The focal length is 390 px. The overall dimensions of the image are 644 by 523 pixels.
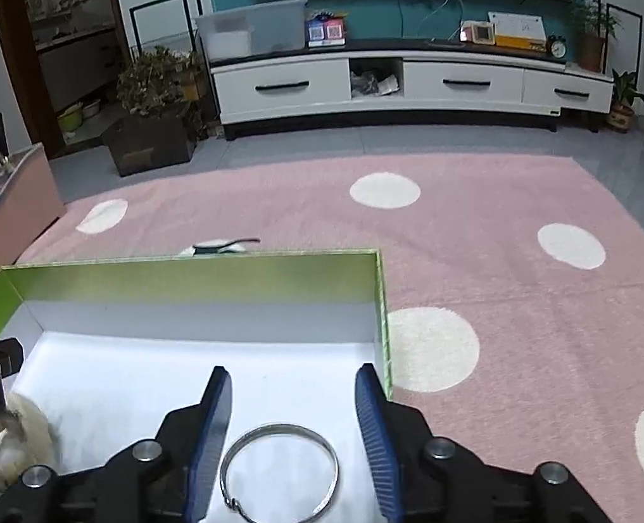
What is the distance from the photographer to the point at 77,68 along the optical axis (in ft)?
8.231

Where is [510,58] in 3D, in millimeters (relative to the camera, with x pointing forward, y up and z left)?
(1465, 933, -877)

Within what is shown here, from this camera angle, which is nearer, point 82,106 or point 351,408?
point 351,408

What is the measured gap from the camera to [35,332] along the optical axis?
0.831 ft

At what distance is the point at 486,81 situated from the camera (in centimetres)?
155.2

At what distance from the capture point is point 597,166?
139.2cm

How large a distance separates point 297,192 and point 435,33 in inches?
71.11

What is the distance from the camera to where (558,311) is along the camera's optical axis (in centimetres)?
24.5

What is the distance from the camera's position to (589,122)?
1.700 meters

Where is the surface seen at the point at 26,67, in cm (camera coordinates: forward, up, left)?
(175.1, 130.1, 188.3)

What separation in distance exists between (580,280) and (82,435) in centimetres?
38.0

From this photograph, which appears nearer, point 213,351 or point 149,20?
point 213,351

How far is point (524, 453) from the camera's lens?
0.562 ft

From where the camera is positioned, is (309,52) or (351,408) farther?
(309,52)

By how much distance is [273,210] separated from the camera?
1.242 ft

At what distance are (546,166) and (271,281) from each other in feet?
1.284

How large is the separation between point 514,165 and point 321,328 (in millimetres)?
336

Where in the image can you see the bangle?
(279, 478)
